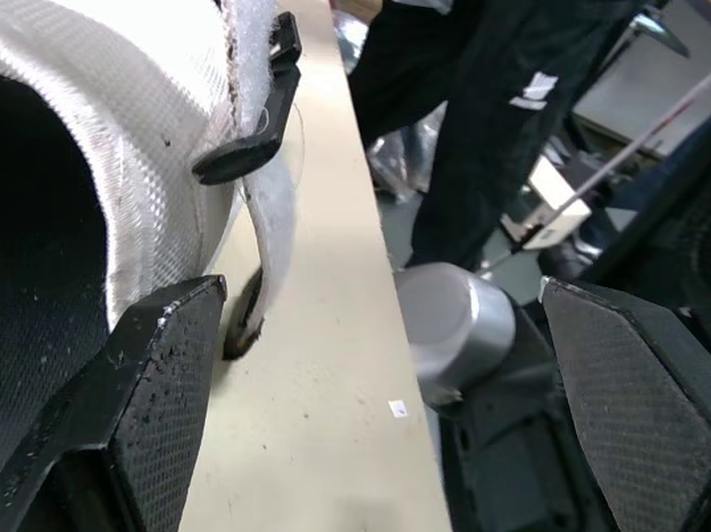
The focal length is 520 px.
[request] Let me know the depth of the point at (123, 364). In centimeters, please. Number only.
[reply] 6.5
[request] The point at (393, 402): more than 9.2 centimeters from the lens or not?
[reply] Yes
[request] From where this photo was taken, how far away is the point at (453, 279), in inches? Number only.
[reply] 14.9
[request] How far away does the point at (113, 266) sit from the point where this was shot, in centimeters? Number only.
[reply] 8.1
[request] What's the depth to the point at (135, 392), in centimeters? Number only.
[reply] 6.2
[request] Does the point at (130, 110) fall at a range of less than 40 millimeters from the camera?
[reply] No
